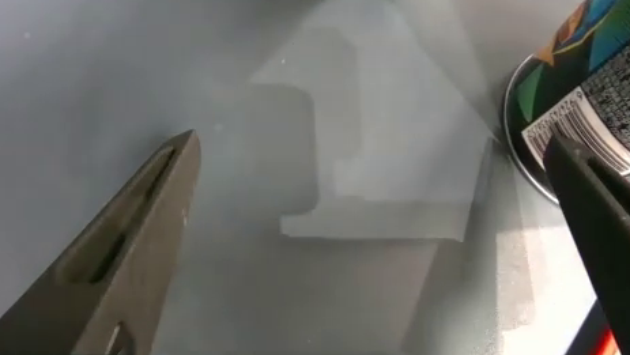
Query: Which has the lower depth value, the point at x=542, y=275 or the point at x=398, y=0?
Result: point at x=542, y=275
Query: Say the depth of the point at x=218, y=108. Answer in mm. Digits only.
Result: 153
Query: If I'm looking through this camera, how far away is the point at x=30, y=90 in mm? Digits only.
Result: 157
